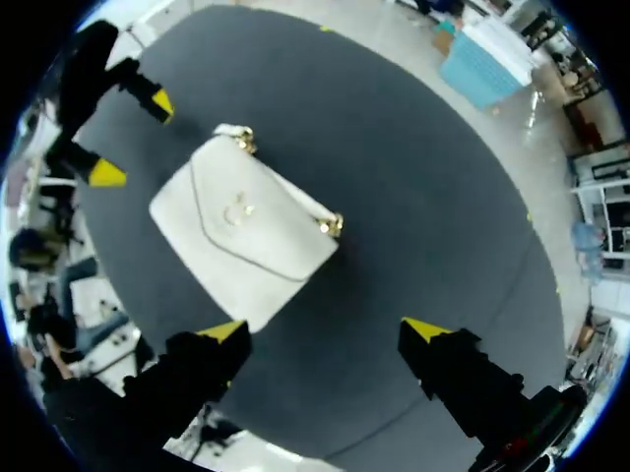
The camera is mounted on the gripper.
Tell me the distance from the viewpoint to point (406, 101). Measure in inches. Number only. 10.2
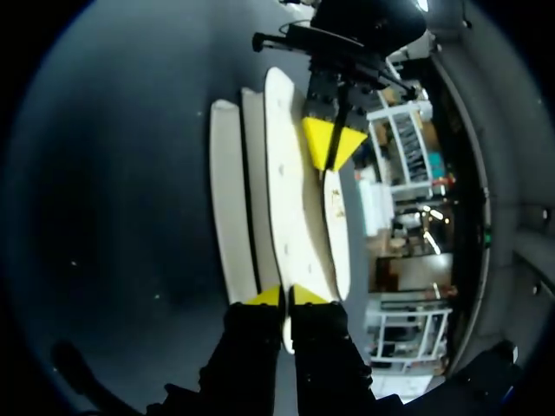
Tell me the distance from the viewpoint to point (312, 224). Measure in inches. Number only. 5.4
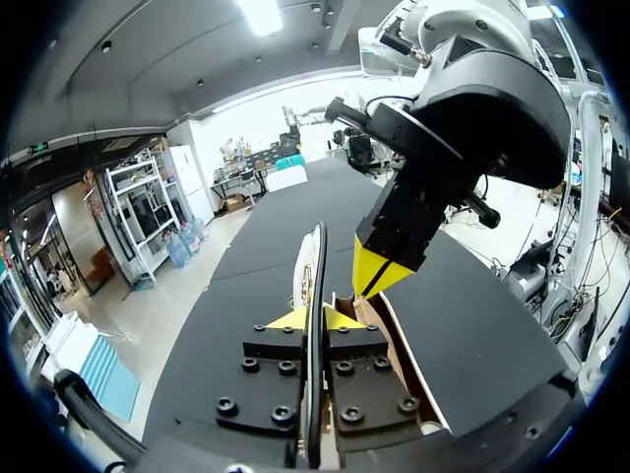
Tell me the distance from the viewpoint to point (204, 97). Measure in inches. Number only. 151.8
